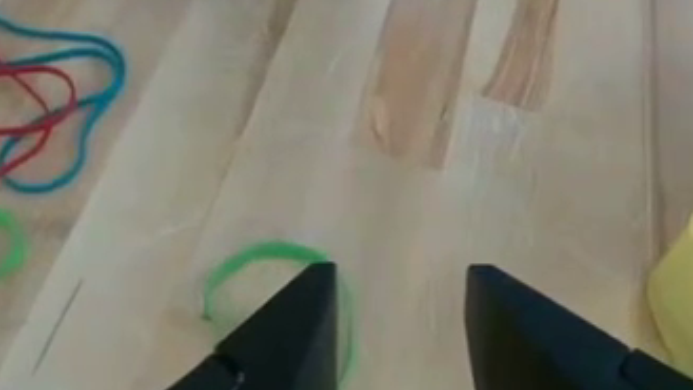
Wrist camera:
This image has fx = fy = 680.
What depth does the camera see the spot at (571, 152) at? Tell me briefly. Maybe 31.6 cm.
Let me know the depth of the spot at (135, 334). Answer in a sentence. It's 24.2 cm away.
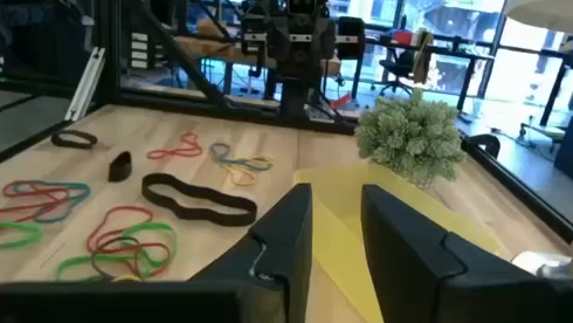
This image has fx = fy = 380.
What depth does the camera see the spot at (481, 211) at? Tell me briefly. Maybe 52.6 cm.
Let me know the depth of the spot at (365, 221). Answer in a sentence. It's 10.3 cm away.
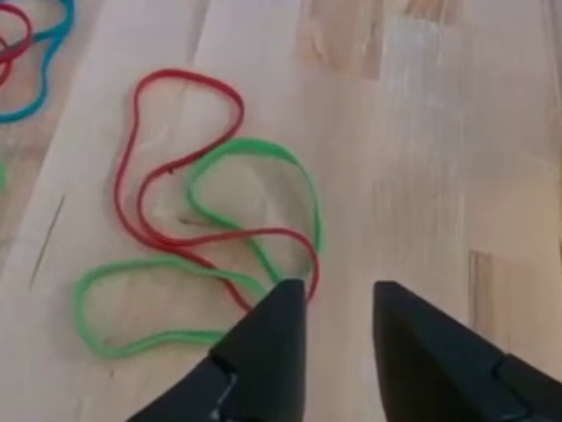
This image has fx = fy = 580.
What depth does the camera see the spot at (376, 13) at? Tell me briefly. Maybe 29.9 cm.
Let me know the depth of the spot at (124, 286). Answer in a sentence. It's 21.4 cm away.
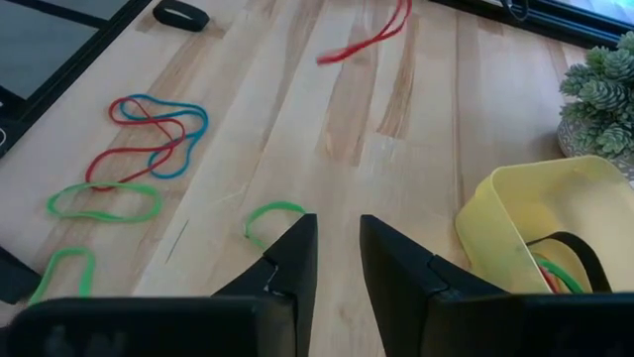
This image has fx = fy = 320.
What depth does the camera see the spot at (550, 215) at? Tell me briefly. Maybe 30.2 cm.
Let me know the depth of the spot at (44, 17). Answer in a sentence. It's 33.0 cm away.
